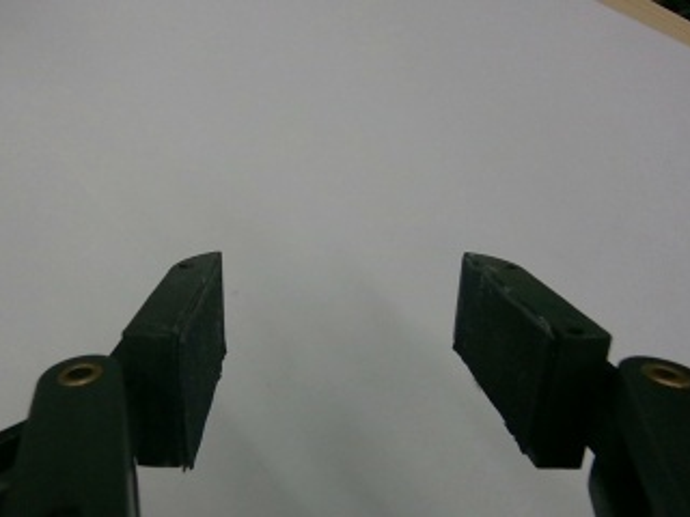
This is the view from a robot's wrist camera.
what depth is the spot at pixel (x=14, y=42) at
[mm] Approximately 257 millimetres
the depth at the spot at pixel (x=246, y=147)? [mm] Approximately 243 millimetres
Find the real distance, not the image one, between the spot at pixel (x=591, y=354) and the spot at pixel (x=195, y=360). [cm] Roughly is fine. Approximately 6 centimetres
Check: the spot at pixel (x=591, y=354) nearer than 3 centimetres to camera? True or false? False
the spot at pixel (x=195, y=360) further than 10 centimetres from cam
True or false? False
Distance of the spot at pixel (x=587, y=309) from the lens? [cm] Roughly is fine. Approximately 22 centimetres
